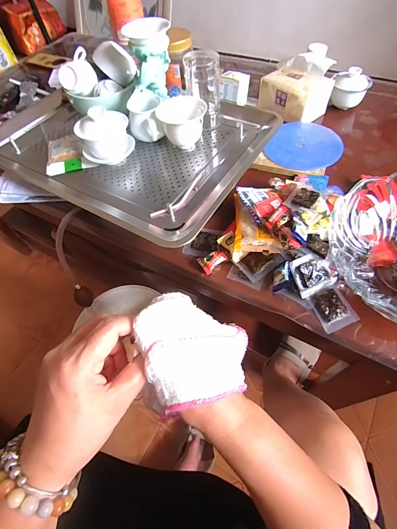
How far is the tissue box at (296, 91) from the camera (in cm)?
62.5
